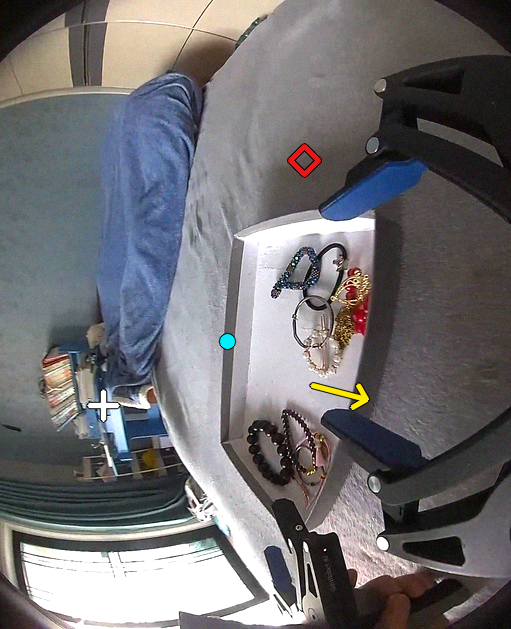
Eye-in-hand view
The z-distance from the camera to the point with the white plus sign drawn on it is 116.9 centimeters.
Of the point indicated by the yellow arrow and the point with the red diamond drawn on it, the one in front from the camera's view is the point indicated by the yellow arrow.
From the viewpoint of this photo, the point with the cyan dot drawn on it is 29.9 centimeters away.
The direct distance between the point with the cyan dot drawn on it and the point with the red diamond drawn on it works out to 23.3 centimeters.
